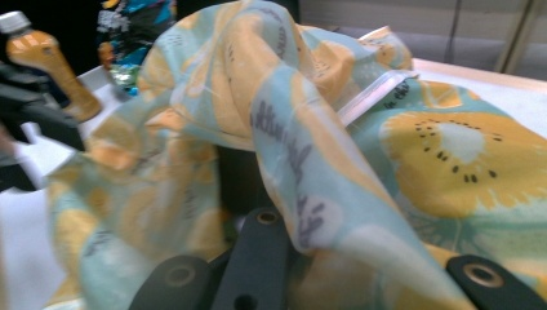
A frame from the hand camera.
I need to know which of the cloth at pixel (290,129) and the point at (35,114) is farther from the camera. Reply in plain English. In this photo, of the cloth at pixel (290,129) and the point at (35,114), the more distant one is the point at (35,114).
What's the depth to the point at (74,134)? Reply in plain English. The depth of the point at (74,134) is 6.8 in.
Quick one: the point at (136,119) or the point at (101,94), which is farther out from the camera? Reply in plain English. Checking the point at (101,94) against the point at (136,119), the farther from the camera turns out to be the point at (101,94).
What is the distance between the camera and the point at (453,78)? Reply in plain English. The distance between the camera and the point at (453,78) comes out to 13.9 in.
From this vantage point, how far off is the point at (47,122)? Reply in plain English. The distance between the camera and the point at (47,122) comes out to 6.8 in.
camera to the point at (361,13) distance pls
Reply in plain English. Judging by eye, the point at (361,13) is 57.7 in from the camera.
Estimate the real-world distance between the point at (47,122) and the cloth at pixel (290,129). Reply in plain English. The estimated distance from the cloth at pixel (290,129) to the point at (47,122) is 6.9 in.
